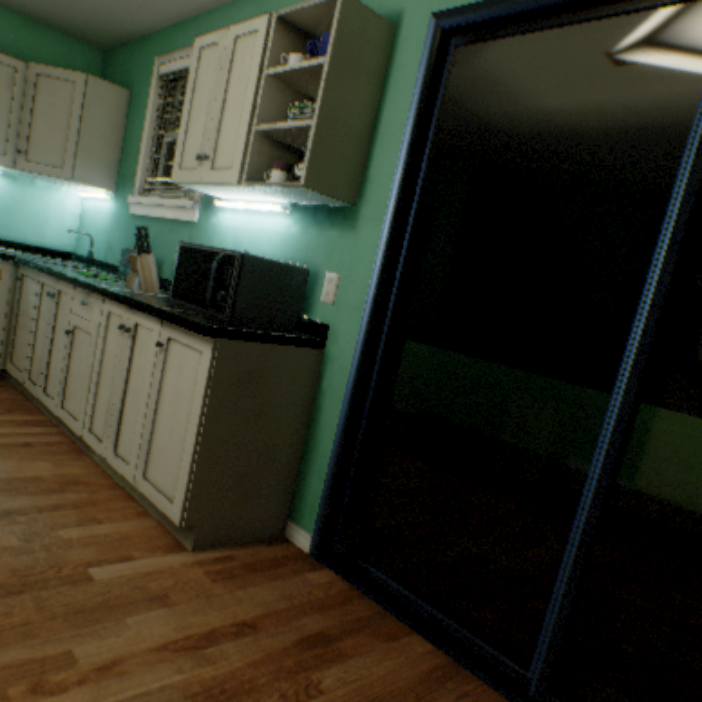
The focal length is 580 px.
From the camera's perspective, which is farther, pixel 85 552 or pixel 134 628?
pixel 85 552

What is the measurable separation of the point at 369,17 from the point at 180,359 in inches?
58.4

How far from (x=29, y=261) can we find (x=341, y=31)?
2.41m

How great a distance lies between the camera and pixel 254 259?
2269 mm

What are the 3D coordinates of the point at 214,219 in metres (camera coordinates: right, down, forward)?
(-0.76, -0.71, 3.10)

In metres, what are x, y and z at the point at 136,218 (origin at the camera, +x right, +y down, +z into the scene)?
(-1.45, -0.88, 3.74)

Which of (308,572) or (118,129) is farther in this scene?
(118,129)

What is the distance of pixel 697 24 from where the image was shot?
233 cm

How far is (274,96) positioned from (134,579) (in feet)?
6.50

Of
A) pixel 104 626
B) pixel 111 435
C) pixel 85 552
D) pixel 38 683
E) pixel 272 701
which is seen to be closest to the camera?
pixel 38 683

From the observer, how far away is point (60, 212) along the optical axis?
4.31m

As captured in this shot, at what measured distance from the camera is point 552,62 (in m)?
2.83

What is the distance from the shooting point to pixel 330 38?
2.14m

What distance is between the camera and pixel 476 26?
83.1 inches

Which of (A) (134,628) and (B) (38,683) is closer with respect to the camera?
(B) (38,683)

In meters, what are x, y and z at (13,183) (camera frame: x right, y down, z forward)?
(-2.49, -1.23, 4.03)

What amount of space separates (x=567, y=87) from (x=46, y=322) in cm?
312

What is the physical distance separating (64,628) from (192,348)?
40.5 inches

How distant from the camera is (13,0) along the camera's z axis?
362 centimetres

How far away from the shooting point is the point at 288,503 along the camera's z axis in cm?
252

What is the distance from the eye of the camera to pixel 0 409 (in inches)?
127

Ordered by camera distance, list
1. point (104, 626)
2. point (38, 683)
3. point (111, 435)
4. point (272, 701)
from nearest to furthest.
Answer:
point (38, 683)
point (272, 701)
point (104, 626)
point (111, 435)

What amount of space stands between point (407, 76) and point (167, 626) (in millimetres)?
2120
